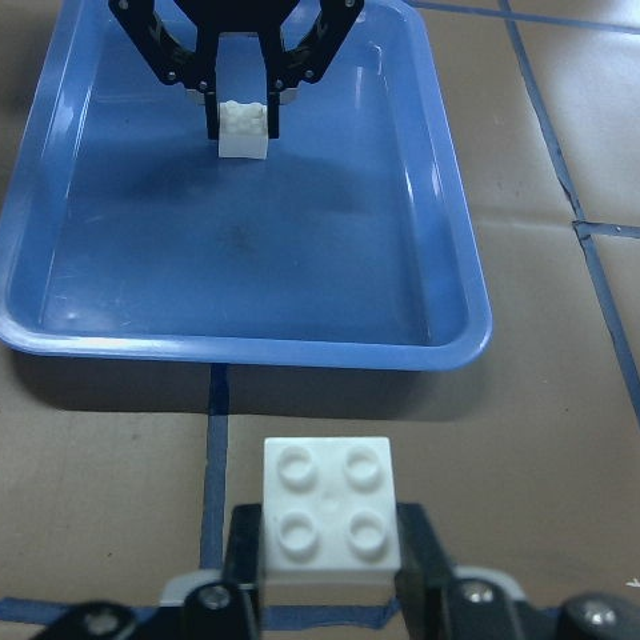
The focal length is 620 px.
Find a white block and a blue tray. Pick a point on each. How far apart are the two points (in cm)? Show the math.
White block: pixel (328, 494), depth ≈ 14.9 cm
Blue tray: pixel (323, 254), depth ≈ 38.1 cm
Difference across the image ≈ 8.4 cm
Depth difference = 38.1 − 14.9 = 23.2 cm
Distance = √(difference across the image² + depth difference²) = √(8.4² + 23.2²) = 24.7 cm
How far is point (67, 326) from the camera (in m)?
0.33
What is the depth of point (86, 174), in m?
0.39
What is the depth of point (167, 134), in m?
0.42
